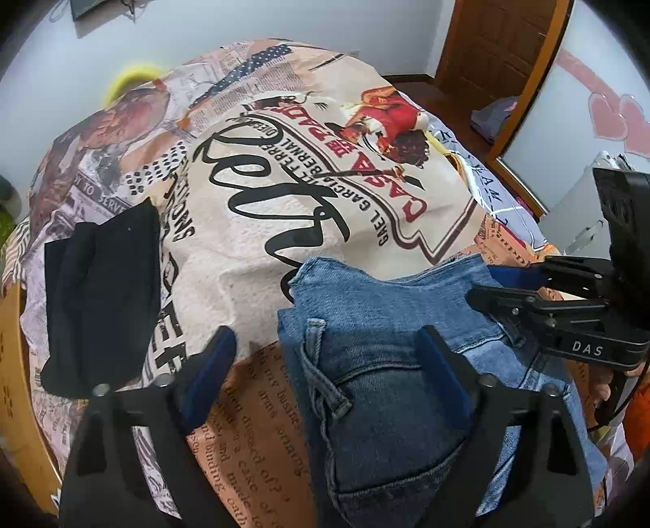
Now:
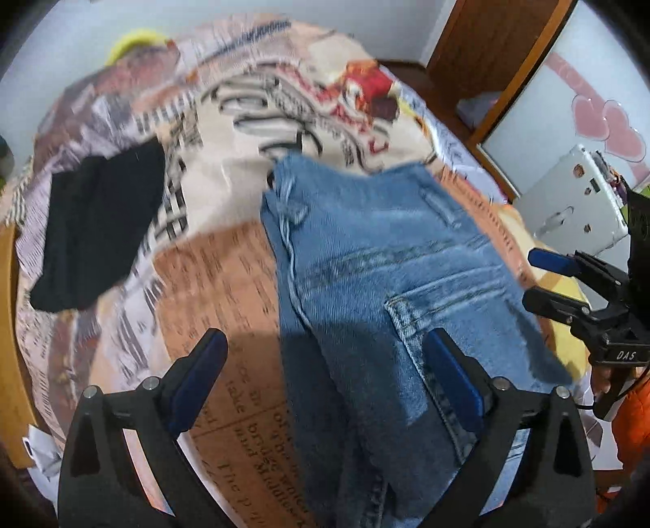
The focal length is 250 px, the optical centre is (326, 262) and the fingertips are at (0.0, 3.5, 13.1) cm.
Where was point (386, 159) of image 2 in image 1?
[424, 225]
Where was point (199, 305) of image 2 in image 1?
[221, 454]
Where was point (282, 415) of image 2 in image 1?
out of view
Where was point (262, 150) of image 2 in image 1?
[269, 244]
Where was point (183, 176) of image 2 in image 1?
[175, 284]
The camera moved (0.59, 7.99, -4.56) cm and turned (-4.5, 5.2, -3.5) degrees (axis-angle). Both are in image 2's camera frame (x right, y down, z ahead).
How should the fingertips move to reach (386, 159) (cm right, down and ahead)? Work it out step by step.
Same point in image 1: (424, 225)
Lens distortion: too large to triangulate
Depth ≈ 29.7 cm
Right of the camera ≈ 7.8 cm
Down from the camera ≈ -13.3 cm
Offset = (right, down, depth) - fingertips = (7.8, -13.3, 29.7) - (0.0, 3.5, 13.1) = (7.8, -16.8, 16.6) cm
Between the fingers? no
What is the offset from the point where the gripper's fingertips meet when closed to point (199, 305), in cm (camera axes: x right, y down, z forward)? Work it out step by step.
Same point in image 1: (221, 454)
Lens distortion: too large to triangulate
Depth ≈ 16.4 cm
Right of the camera ≈ -9.2 cm
Down from the camera ≈ 3.1 cm
Offset = (right, down, depth) - fingertips = (-9.2, 3.1, 16.4) - (0.0, 3.5, 13.1) = (-9.2, -0.4, 3.3) cm
Between the fingers? no
